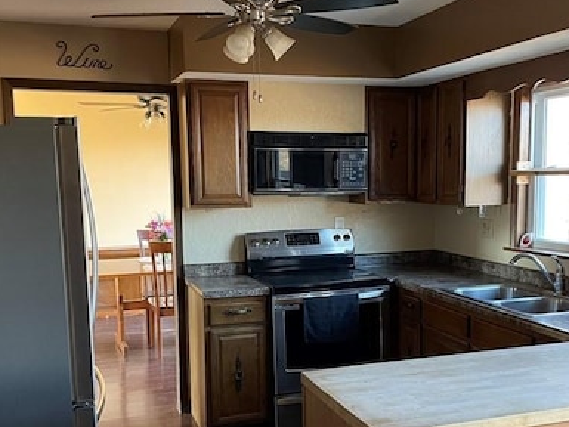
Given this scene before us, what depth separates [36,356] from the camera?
2609 millimetres

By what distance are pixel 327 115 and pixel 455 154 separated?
2.91 feet

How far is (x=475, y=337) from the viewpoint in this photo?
335 cm

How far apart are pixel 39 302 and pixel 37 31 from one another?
219 cm

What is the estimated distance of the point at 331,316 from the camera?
13.3 feet

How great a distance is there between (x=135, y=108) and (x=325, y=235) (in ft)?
13.9

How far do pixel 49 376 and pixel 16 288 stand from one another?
344 millimetres

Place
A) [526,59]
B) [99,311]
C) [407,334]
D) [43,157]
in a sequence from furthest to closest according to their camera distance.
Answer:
1. [99,311]
2. [407,334]
3. [526,59]
4. [43,157]

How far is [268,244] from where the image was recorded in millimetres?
4510

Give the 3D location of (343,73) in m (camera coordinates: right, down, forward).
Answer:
(0.36, -0.84, 4.22)

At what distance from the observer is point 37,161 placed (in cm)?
259

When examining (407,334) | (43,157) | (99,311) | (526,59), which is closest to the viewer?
(43,157)

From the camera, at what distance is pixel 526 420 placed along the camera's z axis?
5.65 feet

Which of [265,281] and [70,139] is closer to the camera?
[70,139]

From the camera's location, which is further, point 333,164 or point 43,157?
point 333,164

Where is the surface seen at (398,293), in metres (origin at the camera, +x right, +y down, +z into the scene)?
(0.69, 0.49, 4.20)

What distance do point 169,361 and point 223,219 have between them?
6.11ft

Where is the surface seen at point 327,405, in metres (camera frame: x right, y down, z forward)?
(0.12, 0.54, 1.94)

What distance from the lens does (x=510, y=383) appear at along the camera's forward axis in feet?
6.40

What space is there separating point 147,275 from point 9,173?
4.07m

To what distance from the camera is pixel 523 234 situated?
3.92 metres

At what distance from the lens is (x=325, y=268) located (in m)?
4.58

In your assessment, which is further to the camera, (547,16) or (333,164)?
(333,164)
